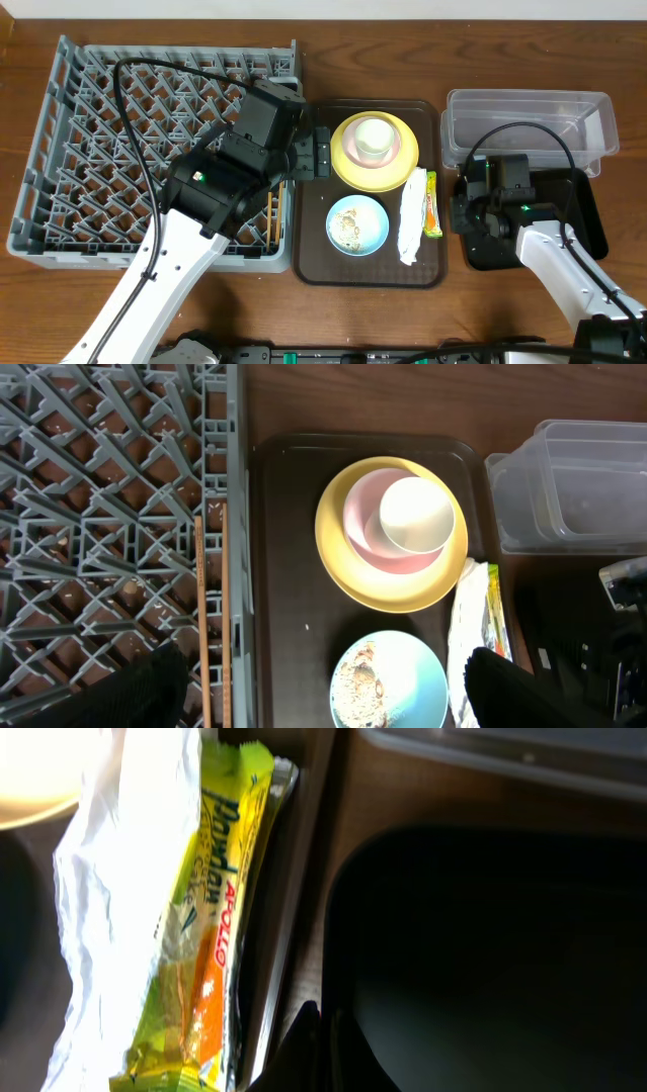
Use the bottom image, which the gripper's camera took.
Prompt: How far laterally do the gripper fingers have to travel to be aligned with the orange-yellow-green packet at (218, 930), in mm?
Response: left: 36

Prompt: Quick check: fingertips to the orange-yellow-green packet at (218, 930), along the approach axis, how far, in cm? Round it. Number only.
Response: 3

